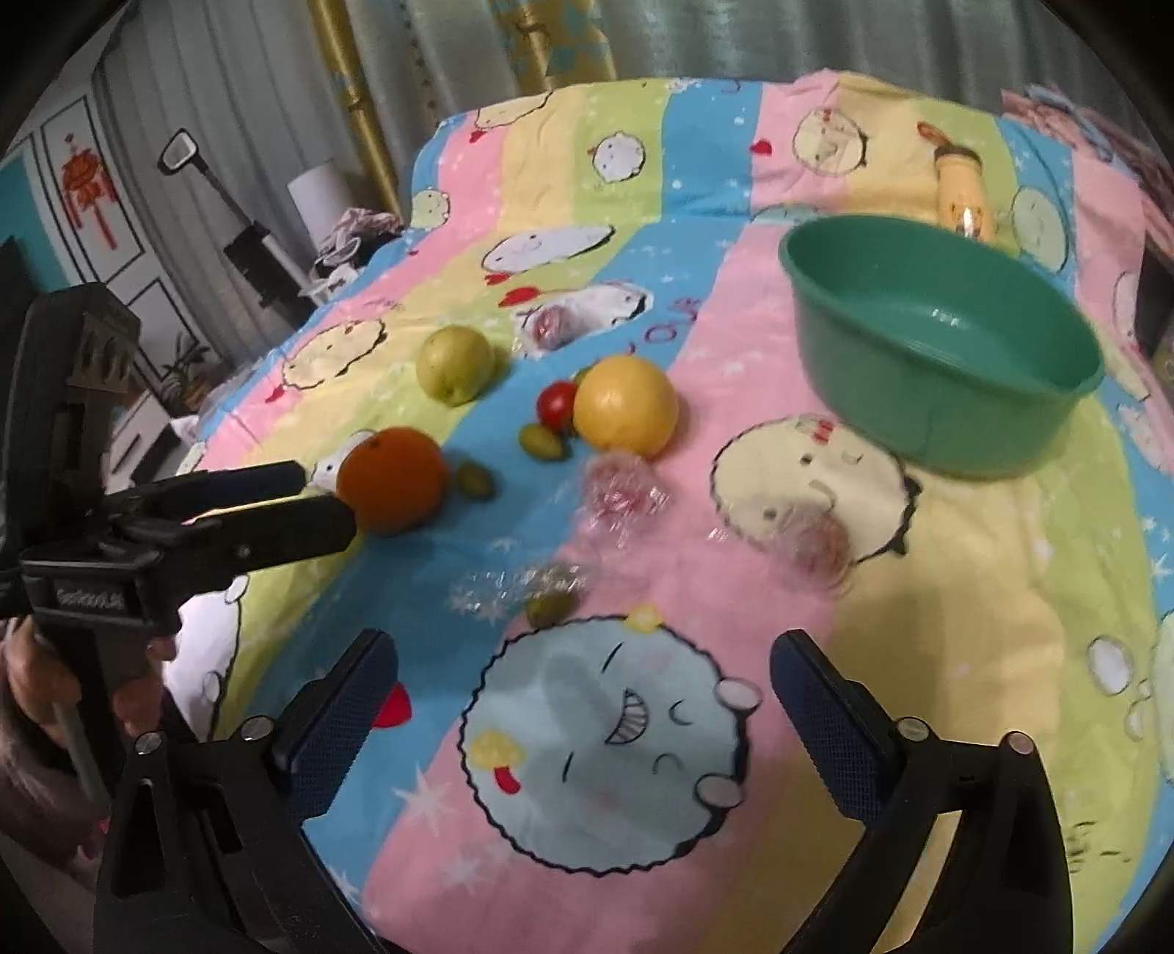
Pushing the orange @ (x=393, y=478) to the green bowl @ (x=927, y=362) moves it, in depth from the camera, closer
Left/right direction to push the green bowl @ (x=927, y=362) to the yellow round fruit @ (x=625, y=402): left.
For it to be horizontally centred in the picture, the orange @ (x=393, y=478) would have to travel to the right.
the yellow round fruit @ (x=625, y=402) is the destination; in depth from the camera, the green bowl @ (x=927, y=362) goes farther
